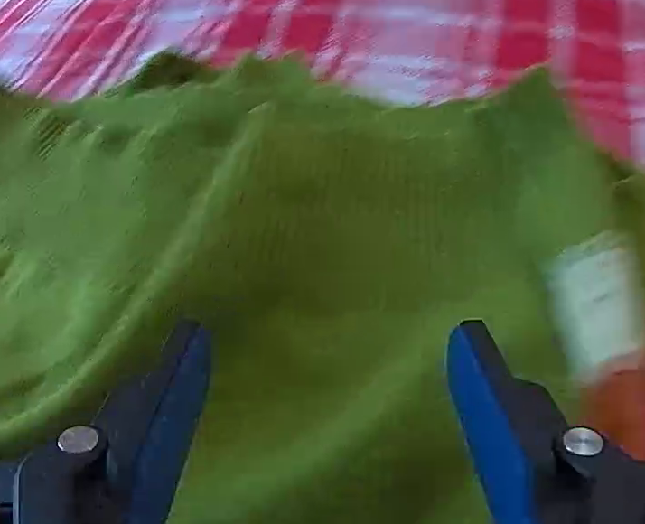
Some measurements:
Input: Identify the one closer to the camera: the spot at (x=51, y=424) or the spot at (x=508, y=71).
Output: the spot at (x=51, y=424)
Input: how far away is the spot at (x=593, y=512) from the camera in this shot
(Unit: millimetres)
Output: ~62 millimetres
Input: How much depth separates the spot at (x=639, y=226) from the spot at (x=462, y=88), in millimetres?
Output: ~86 millimetres
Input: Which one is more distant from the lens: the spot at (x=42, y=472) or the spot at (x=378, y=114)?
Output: the spot at (x=378, y=114)
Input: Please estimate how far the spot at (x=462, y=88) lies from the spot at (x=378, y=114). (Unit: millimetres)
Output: ~47 millimetres
